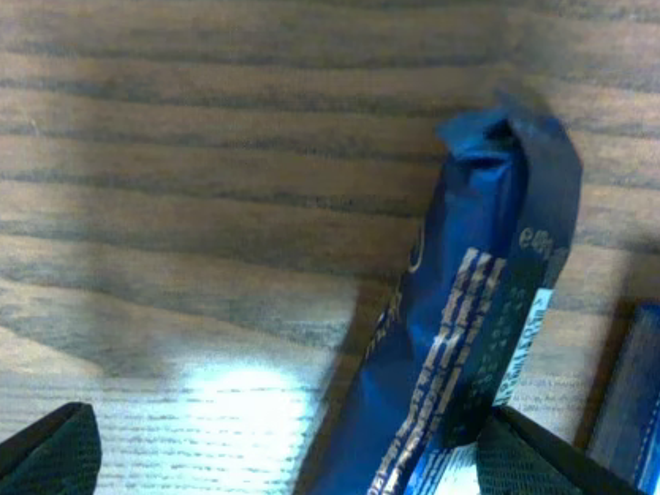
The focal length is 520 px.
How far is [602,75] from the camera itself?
0.363ft

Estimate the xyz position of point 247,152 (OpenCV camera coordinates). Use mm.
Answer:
(-18, -21, 111)

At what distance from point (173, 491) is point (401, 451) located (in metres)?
0.063

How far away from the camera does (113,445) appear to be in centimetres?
12.2

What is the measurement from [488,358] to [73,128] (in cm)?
9.7

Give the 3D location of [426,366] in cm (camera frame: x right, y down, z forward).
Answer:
(1.7, 2.2, 9.6)

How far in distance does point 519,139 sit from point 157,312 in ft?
0.275

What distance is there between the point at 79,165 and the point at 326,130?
5.5 cm

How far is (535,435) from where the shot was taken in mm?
82

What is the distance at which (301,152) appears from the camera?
0.111 meters

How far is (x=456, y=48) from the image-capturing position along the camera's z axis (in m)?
0.109

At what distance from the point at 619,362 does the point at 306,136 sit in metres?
0.085

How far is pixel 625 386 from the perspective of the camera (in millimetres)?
114

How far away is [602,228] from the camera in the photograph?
11.6cm

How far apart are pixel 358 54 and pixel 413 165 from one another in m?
0.026

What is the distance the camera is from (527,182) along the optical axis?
8.9cm

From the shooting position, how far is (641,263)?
0.118m

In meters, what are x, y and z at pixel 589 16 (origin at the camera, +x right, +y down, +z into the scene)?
(0.052, -0.047, 0.109)
